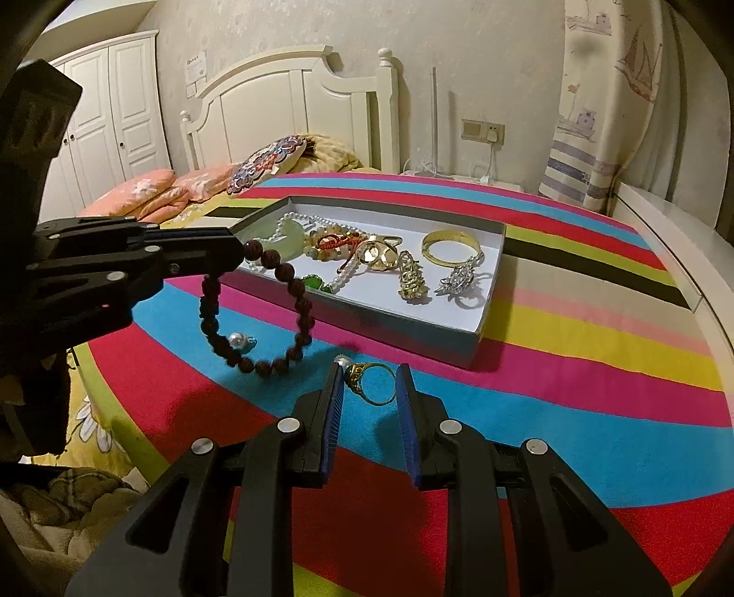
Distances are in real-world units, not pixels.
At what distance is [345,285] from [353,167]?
106.6 centimetres

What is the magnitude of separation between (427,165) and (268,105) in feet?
2.959

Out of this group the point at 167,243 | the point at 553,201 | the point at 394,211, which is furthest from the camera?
the point at 553,201

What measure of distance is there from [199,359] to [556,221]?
0.480 metres

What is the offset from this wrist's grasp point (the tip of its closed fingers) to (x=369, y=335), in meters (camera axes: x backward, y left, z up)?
(-0.066, 0.001, 0.015)

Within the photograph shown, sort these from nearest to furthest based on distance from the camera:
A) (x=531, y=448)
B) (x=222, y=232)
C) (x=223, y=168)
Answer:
1. (x=531, y=448)
2. (x=222, y=232)
3. (x=223, y=168)

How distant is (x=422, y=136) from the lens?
3.408ft

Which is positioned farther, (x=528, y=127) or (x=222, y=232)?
(x=528, y=127)

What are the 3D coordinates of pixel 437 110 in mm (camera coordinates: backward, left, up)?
(-938, -282, 790)

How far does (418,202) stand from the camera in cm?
40.2

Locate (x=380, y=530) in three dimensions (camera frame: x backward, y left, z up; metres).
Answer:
(-0.102, -0.005, -0.106)

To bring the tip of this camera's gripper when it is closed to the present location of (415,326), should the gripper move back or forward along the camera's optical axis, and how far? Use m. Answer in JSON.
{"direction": "forward", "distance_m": 0.038}

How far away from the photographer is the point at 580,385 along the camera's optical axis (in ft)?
0.484

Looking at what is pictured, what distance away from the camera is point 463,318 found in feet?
0.674

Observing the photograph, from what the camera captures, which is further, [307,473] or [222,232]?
[222,232]

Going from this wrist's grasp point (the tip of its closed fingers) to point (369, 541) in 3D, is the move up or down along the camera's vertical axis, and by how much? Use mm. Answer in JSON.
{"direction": "down", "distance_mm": 73}

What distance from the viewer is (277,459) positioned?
0.206 ft

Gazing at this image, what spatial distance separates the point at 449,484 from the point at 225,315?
228mm

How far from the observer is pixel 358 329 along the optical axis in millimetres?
198

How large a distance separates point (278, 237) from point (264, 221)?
56 mm

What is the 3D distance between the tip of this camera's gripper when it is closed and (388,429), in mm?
37

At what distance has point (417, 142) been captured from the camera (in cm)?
106.4

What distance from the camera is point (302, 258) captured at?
0.289 m

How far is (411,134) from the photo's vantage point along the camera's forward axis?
105.2 cm

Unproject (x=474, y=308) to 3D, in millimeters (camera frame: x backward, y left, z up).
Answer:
(-212, -83, -3)

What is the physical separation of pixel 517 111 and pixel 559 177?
0.404 metres

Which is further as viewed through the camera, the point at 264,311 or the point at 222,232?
the point at 264,311
